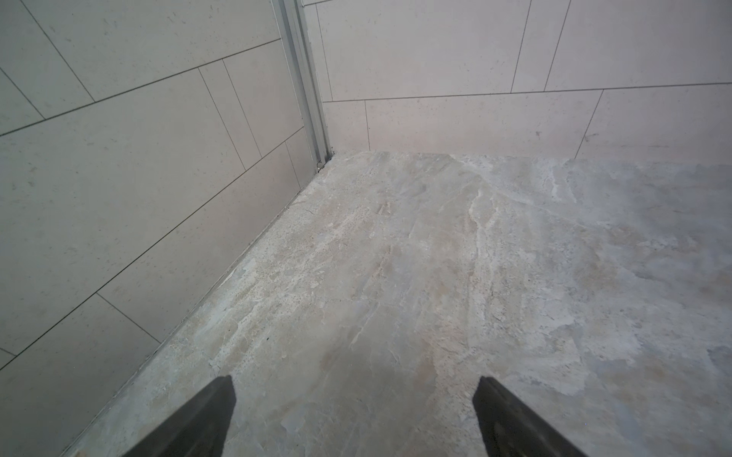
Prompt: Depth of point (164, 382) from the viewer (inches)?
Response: 8.6

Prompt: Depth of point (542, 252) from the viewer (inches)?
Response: 9.5

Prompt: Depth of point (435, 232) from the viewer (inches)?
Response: 11.2

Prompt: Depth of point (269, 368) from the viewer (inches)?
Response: 8.2

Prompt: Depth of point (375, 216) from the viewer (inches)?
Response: 12.7

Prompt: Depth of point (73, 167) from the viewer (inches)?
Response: 8.1

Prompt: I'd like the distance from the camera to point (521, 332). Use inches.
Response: 7.6

